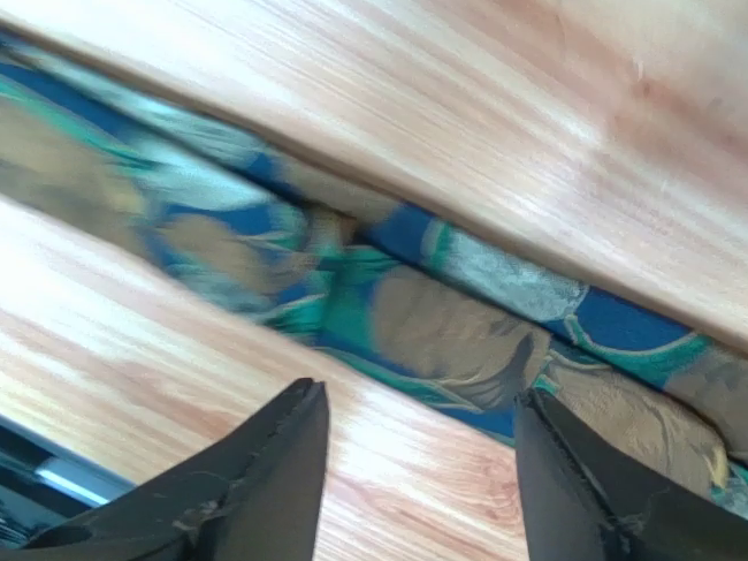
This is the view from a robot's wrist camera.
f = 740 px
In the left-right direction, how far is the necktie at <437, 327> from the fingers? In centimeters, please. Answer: Right by 0.5 cm
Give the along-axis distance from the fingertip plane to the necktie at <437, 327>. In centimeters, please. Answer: 5.0 cm
